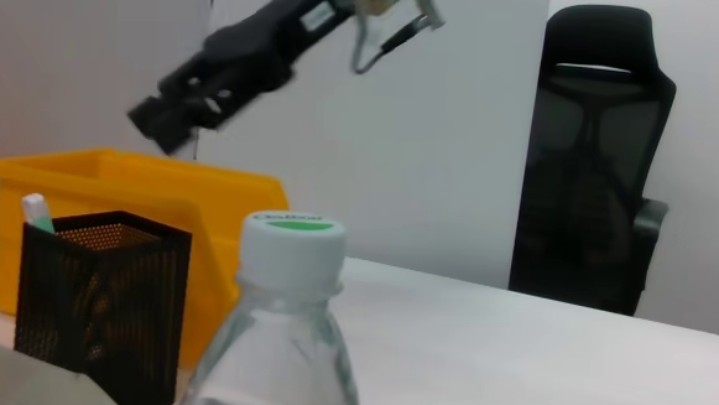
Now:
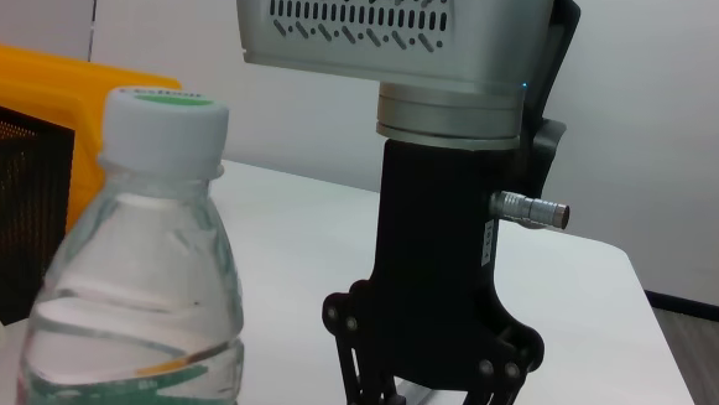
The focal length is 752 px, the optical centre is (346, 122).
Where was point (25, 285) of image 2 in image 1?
[146, 382]
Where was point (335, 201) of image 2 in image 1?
[433, 293]
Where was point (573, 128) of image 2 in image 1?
[678, 208]
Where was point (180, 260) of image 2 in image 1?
[306, 371]
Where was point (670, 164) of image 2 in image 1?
out of view
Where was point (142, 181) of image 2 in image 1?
[273, 298]
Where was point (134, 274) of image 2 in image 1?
[267, 384]
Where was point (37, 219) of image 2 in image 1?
[158, 318]
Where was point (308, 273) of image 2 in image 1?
[410, 369]
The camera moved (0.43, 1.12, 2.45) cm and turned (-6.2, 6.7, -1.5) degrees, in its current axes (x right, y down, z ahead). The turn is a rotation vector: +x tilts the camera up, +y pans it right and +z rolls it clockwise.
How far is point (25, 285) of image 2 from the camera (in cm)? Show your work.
Same point in image 1: (146, 382)
Lens distortion: small
Corrected for the turn = (146, 382) rotated by (6.2, -6.7, 1.5) degrees = (50, 296)
Disparity in x = 50 - 25 = 25 px
Pixels from centre = 50 - 346 = -296 px
Depth = (focal length · move right - pixels from centre · move ahead) / disparity = (752 · 0.43 - (-296) · 2.45) / 25 = (323.36 - (-725.2)) / 25 = 1048.56 / 25 = 41.9 cm
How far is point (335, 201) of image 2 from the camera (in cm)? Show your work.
Same point in image 1: (433, 293)
Lens distortion: small
Corrected for the turn = (433, 293) rotated by (6.2, -6.7, 1.5) degrees = (340, 209)
Disparity in y = 209 - 201 = 8 px, too small to triangulate
Estimated depth ≈ 76.4 cm
